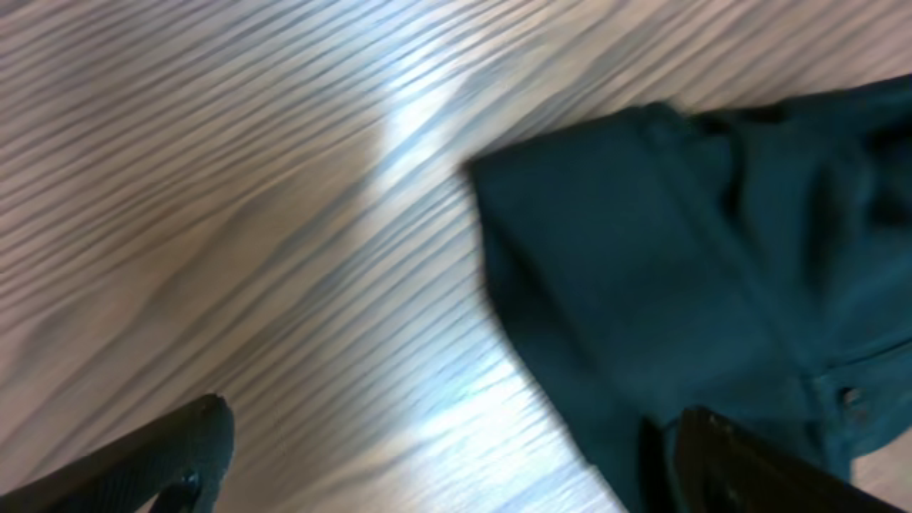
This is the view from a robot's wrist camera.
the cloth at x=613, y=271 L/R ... right
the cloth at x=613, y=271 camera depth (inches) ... 7
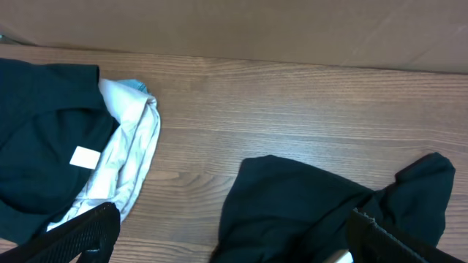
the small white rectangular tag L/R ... left
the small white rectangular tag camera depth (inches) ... 13
